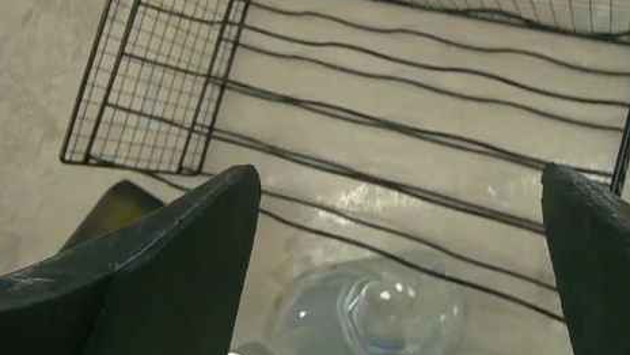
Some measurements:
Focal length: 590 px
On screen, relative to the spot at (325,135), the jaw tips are lower.
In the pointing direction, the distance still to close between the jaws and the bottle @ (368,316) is 2.7 in.
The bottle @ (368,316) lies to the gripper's left.
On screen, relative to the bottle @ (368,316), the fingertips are higher.
